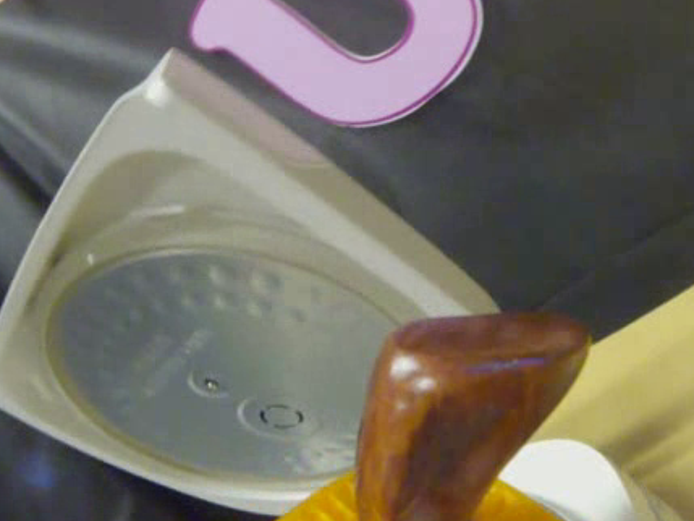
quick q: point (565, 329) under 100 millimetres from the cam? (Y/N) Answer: Y
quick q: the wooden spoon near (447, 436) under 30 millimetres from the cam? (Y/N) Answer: N
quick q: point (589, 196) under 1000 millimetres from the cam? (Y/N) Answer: Y
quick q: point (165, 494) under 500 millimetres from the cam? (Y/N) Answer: N
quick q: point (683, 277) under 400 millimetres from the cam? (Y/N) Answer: N
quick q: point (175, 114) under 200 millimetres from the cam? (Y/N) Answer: Y
